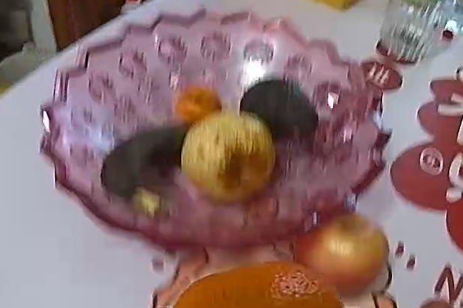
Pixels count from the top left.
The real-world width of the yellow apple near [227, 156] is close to 7.1cm.
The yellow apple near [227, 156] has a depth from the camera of 33.6cm.
